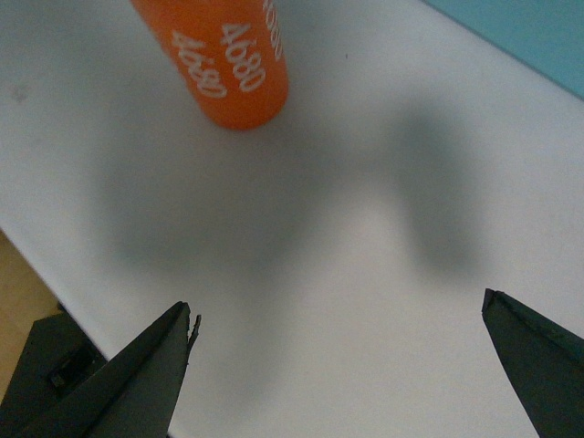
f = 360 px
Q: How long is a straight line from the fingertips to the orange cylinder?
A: 9.3 centimeters.
